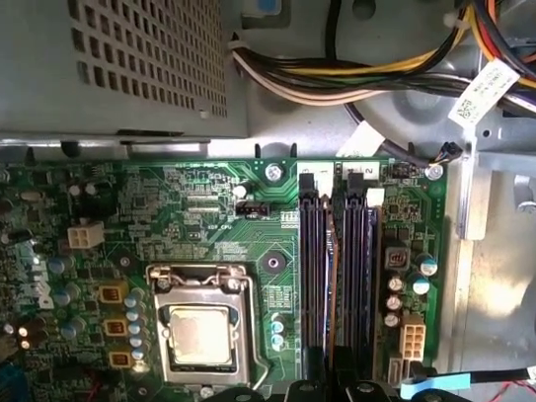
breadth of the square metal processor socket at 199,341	3 centimetres
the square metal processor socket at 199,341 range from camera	20 centimetres
